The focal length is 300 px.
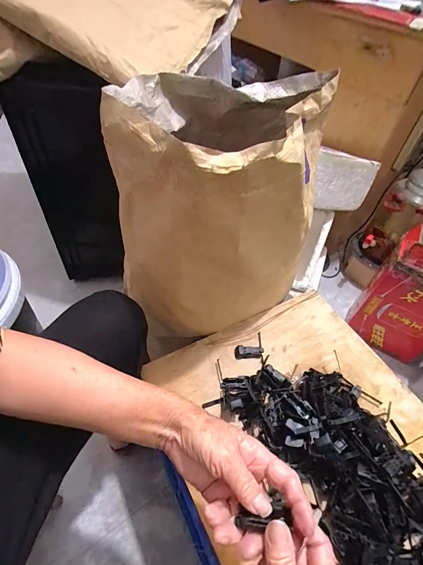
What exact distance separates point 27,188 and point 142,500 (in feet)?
3.855

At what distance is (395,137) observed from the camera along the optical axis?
83.3 cm

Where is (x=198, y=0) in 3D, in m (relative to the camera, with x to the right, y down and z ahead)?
(-0.030, -0.673, 0.717)

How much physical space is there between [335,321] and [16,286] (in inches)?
24.60

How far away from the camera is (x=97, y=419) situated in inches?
11.98

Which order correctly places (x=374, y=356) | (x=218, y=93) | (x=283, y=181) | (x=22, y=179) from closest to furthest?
(x=283, y=181) < (x=218, y=93) < (x=374, y=356) < (x=22, y=179)

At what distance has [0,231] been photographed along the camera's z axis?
1145 mm

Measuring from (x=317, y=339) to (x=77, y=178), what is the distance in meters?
0.661

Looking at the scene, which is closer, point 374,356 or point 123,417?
point 123,417

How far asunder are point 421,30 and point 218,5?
452mm

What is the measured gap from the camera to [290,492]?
264 millimetres

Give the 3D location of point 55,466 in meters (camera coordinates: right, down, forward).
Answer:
(-0.189, 0.223, 0.363)

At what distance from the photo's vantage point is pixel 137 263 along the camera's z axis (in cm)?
43.2

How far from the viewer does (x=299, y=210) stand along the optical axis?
1.355 ft

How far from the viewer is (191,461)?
11.54 inches

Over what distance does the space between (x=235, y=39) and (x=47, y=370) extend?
48.86 inches

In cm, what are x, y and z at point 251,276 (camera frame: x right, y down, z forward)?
(6.1, -0.9, 45.7)

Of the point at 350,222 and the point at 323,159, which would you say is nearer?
the point at 323,159

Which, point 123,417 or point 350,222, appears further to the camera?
point 350,222

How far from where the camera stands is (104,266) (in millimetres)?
962

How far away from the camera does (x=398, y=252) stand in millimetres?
719

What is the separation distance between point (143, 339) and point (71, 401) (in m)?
0.139

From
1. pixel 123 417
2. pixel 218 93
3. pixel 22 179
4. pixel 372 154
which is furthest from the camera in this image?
pixel 22 179
